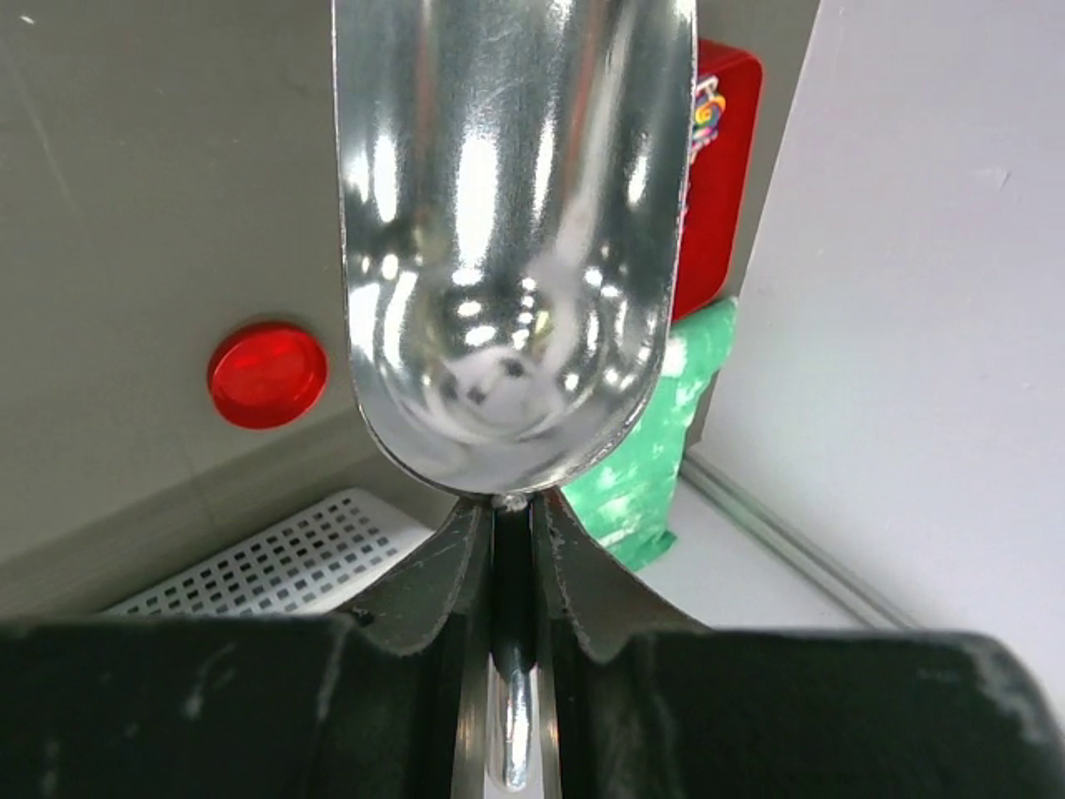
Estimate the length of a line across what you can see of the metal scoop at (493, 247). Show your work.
Actual size: about 6.2 cm
Edges: (345, 247), (676, 247)
Size in pixels = 676 - 345 = 331 px
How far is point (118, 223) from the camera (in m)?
0.28
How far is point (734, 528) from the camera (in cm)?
76.6
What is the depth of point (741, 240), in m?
0.61
